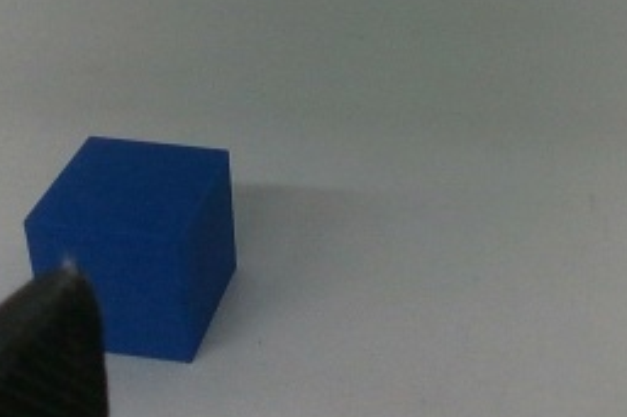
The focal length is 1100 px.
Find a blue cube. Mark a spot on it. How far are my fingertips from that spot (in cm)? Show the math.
Where the fingertips would meet: pixel (435, 361), depth ≈ 11.9 cm
Blue cube: pixel (132, 247), depth ≈ 33.7 cm
Ahead = object depth - fingertip depth = 33.7 - 11.9 = 21.8 cm
Right of the fingertips ≈ -7.9 cm
Down from the fingertips ≈ 2.4 cm
Straight-line distance = √(ahead² + right² + down²) = √(21.8² + (-7.9)² + 2.4²) = 23.3 cm
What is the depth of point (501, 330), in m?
0.372
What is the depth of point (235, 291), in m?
0.386
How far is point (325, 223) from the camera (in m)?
0.423
